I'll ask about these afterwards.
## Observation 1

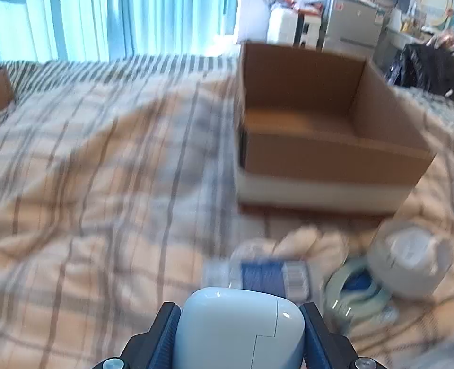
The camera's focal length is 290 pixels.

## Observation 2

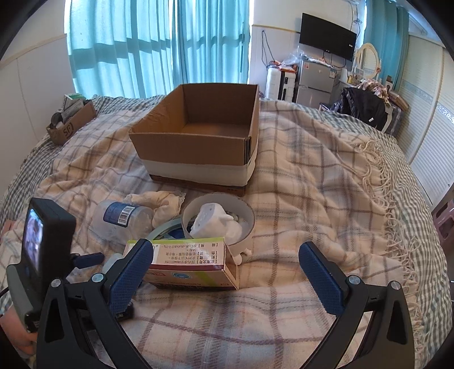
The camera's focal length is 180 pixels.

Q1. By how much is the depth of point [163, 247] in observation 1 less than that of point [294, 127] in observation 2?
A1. 9.3 centimetres.

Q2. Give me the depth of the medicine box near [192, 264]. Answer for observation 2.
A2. Roughly 12.1 centimetres.

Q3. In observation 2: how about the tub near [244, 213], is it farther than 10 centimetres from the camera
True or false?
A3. True.

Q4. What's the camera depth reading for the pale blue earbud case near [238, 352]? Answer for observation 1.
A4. Roughly 8.5 centimetres.

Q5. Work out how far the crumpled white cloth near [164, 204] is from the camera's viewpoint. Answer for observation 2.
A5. Roughly 23.5 centimetres.

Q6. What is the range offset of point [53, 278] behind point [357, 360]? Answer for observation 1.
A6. Roughly 15.2 centimetres.

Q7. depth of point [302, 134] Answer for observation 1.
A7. Roughly 22.3 centimetres.

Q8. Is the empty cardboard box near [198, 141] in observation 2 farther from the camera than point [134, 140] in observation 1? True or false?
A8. False.

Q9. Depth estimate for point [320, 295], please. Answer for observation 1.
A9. Roughly 18.6 centimetres.

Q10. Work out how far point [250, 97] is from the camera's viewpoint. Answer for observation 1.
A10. Roughly 42.8 centimetres.

